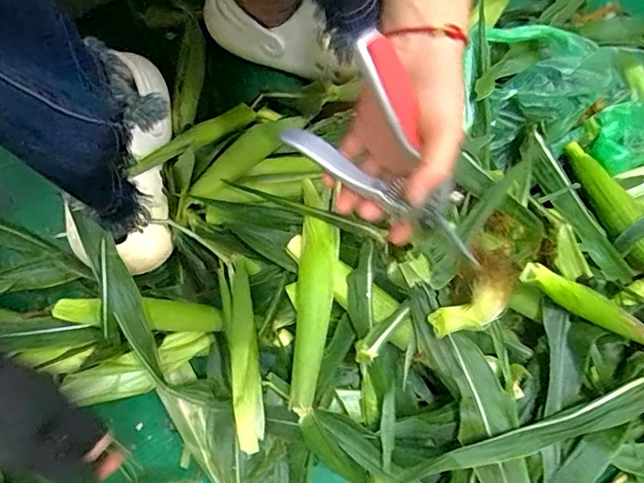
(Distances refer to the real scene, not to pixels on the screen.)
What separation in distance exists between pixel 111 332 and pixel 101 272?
0.063 meters

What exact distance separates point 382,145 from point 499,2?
0.326m

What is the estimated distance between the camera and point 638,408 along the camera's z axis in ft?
1.371

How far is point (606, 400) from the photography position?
425mm

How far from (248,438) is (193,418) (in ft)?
0.248

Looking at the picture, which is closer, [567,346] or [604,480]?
[567,346]

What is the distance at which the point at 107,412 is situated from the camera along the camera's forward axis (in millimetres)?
520

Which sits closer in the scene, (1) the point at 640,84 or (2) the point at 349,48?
(2) the point at 349,48

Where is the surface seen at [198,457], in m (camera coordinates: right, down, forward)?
(-0.128, 0.223, 0.508)

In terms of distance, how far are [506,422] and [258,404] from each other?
23.3 centimetres

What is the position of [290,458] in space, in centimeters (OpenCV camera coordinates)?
(-3.3, 22.3, 50.4)

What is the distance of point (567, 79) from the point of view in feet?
1.598

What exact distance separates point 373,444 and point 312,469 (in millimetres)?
83

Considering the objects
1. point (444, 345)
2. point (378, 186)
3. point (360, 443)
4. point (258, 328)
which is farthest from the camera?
point (258, 328)

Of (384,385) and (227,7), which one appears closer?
(384,385)

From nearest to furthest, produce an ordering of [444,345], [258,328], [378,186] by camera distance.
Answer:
1. [378,186]
2. [444,345]
3. [258,328]

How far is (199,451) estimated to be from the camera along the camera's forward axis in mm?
511

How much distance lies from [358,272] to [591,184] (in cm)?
27.1

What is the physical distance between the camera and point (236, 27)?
0.561 metres

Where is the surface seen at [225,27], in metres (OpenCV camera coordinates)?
(-0.112, -0.249, 0.573)

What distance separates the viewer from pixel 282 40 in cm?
54.0

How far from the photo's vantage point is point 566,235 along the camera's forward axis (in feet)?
1.385

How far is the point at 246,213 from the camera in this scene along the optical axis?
0.508 metres
